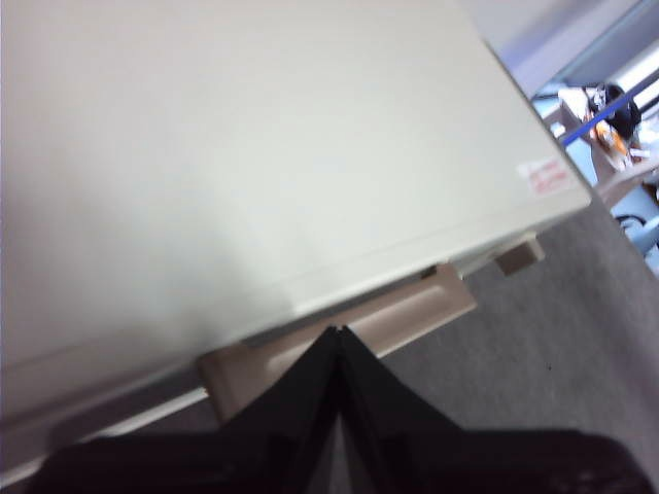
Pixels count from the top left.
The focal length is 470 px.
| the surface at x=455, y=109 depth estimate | 27.8 centimeters. |
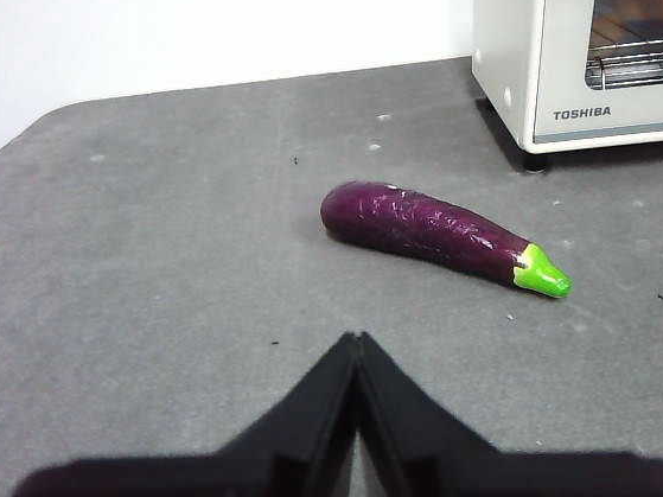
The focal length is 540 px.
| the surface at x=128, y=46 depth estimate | 71.9 centimeters. |
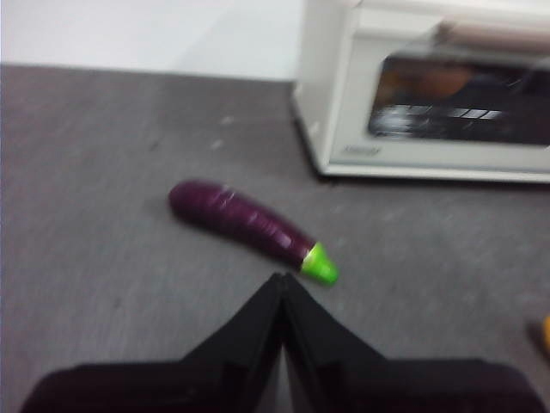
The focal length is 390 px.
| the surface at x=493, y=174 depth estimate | 45.2 centimeters. |
